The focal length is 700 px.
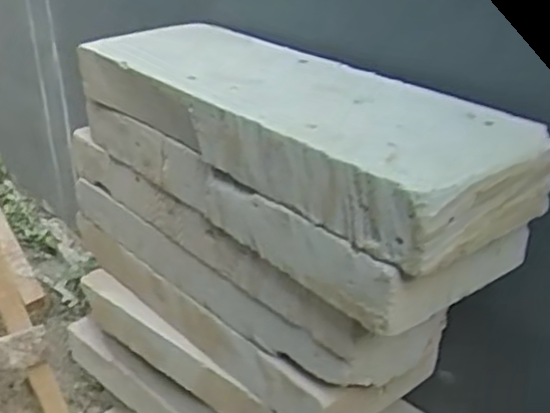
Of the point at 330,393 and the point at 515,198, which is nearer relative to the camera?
the point at 515,198

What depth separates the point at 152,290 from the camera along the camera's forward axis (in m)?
0.99

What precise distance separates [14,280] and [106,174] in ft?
0.85

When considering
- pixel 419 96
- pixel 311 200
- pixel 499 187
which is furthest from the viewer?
pixel 419 96

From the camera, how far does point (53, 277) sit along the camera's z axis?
5.642 feet

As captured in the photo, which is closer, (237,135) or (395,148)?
(395,148)

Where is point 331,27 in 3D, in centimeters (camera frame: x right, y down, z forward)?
(7.8, -25.0, 98.1)

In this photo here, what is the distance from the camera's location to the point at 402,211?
53.7 centimetres

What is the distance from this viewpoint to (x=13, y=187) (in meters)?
1.93

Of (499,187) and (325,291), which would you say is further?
(325,291)

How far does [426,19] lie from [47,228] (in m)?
1.25

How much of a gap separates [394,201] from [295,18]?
1.765ft

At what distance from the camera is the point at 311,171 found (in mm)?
620

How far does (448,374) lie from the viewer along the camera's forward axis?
34.76 inches

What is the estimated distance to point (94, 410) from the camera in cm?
135.4

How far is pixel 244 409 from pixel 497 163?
47.6 centimetres

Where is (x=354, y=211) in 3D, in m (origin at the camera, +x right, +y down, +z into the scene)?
(0.066, 0.004, 0.585)

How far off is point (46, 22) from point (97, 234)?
0.63 metres

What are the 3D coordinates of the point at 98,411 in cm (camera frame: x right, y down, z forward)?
(-34.5, 40.2, 135.1)

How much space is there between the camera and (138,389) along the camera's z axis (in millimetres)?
1114

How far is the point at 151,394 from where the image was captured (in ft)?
3.54

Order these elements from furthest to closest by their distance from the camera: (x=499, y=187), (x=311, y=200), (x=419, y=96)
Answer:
1. (x=419, y=96)
2. (x=311, y=200)
3. (x=499, y=187)

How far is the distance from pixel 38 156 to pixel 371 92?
125.5cm
